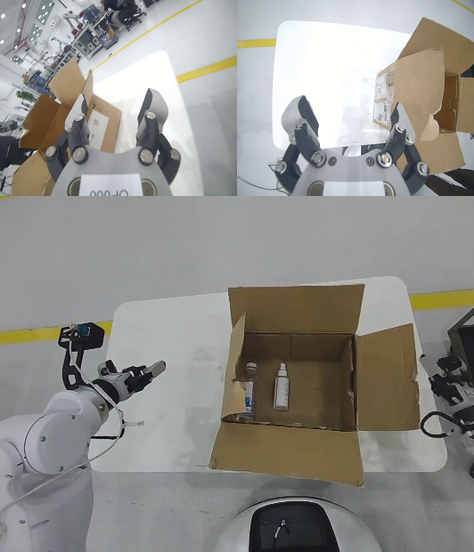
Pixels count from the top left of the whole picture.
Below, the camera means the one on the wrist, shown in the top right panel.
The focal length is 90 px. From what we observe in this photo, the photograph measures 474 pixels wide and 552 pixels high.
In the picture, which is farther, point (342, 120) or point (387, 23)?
point (387, 23)

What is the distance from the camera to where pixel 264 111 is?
880 mm

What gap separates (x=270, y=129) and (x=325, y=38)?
3.486ft

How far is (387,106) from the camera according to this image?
0.315m

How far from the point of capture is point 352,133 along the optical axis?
1.360ft

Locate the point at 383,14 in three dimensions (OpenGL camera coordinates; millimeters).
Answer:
(447, 1196, -1165)

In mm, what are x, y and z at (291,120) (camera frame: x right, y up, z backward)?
(-59, -21, -84)

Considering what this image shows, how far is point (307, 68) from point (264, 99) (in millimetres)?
887

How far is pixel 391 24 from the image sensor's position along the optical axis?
46.44 inches

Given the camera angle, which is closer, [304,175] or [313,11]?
[304,175]

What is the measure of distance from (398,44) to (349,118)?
472 millimetres

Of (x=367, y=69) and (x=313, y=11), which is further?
(x=313, y=11)

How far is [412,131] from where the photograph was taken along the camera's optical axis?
8.4 centimetres

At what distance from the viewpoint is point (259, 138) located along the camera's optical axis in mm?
852

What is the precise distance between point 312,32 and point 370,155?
1.731 ft

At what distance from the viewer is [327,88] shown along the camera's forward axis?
0.403 metres

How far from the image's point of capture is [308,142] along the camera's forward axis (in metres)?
0.071
